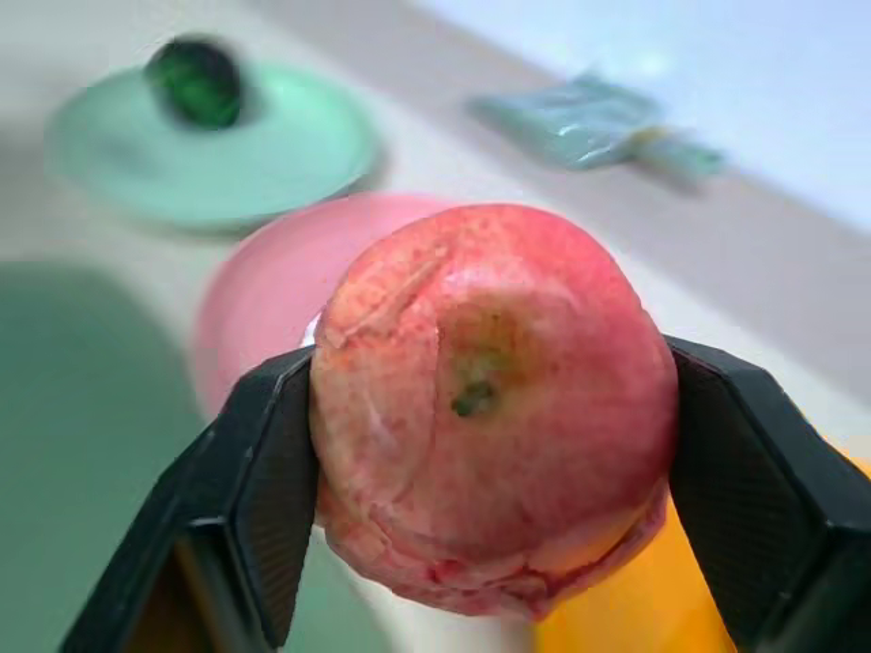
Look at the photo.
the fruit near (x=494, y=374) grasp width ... 2 inches.
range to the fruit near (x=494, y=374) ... 3 inches.
